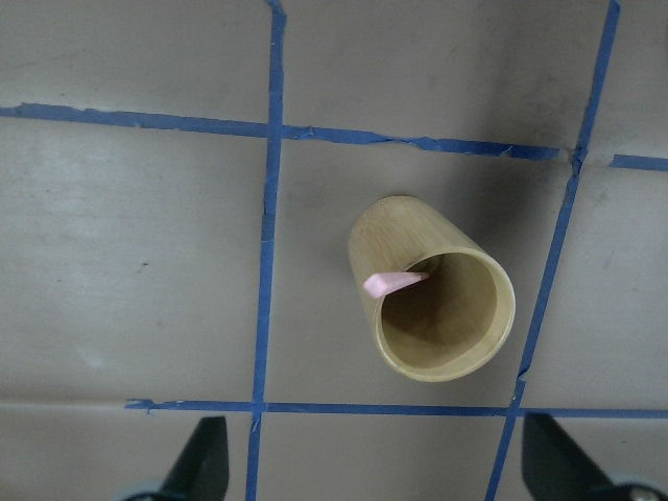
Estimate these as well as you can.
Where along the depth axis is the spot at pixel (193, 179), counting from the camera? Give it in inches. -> 14.1 in
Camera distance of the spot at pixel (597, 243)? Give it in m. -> 0.404 m
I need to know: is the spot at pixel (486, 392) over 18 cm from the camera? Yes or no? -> Yes
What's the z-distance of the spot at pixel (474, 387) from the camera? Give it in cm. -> 44.2 cm
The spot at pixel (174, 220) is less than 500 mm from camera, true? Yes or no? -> Yes
